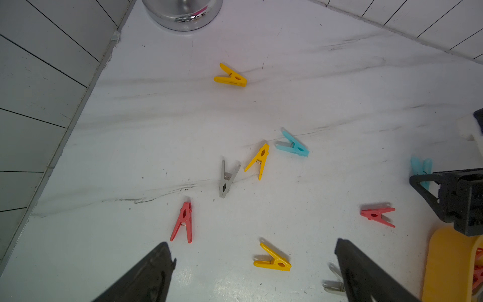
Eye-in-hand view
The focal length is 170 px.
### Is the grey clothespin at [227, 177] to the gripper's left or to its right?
Left

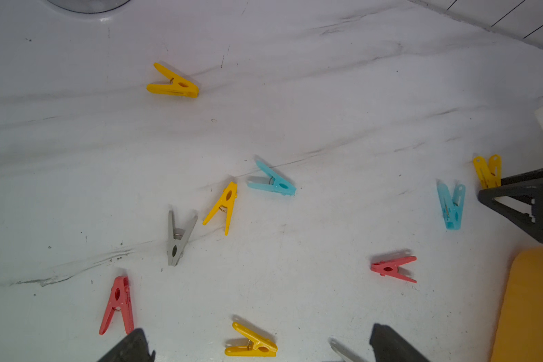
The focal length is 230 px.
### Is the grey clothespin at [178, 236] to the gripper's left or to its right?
Left

